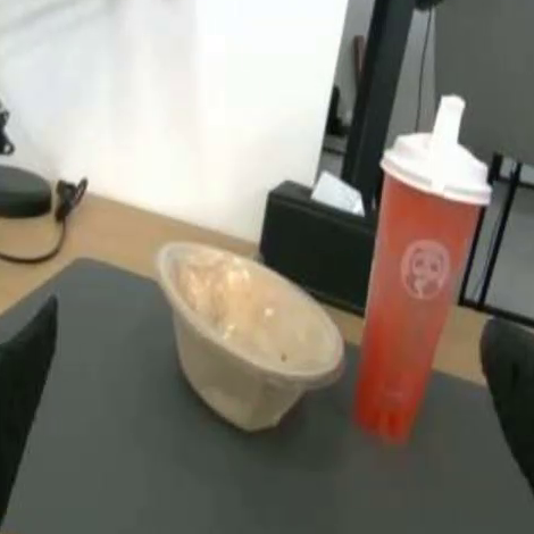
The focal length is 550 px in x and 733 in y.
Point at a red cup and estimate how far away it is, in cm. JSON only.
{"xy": [435, 194], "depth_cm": 41.8}
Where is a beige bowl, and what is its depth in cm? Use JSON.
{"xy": [291, 344], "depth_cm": 50.6}
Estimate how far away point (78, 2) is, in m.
0.907
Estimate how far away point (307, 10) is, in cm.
83.8
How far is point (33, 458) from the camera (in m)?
0.375
